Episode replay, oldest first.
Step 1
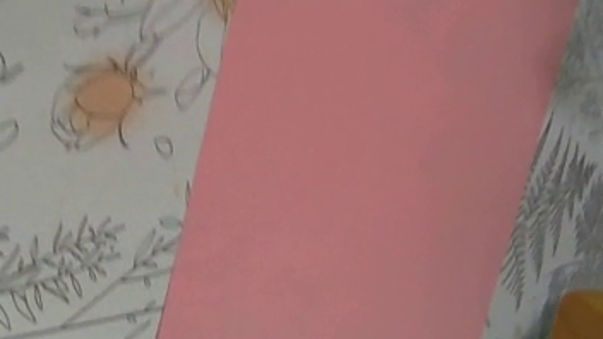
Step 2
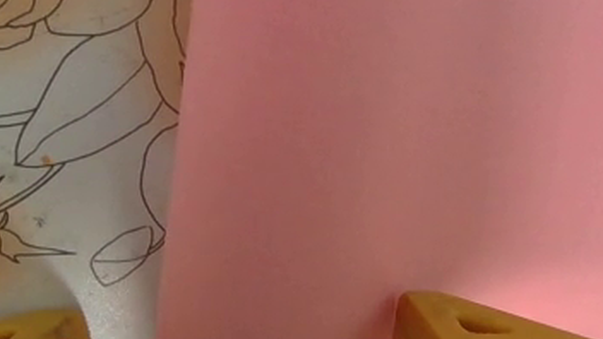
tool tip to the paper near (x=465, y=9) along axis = 1.0 cm
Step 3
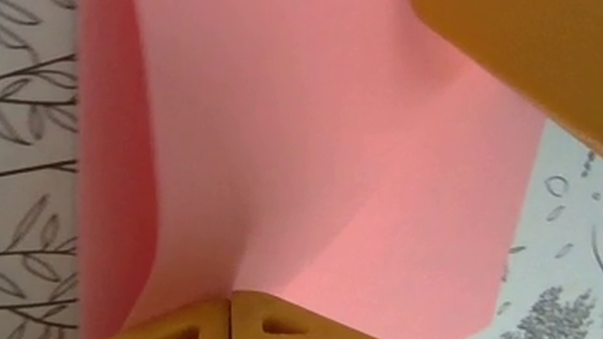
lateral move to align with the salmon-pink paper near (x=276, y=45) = Right by 0.6 cm
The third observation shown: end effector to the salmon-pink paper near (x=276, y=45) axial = 1.3 cm
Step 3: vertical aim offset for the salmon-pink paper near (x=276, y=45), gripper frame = Up by 3.7 cm
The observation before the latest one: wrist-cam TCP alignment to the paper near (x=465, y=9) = Right by 2.9 cm, up by 4.3 cm
